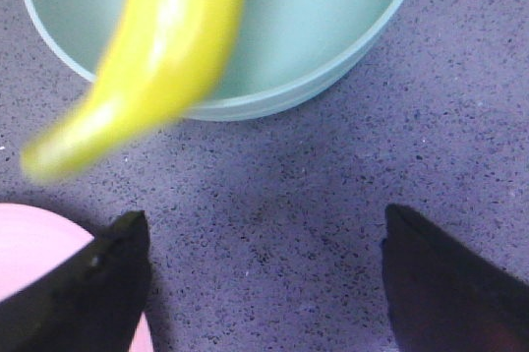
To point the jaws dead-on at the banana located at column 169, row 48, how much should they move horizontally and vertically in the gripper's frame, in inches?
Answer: left: 1.1, up: 1.6
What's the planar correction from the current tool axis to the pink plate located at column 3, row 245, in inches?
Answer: left: 5.6, down: 3.4
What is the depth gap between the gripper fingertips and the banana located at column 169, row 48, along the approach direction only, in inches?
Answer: 2.2
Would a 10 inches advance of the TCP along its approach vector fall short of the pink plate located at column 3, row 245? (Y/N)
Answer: N
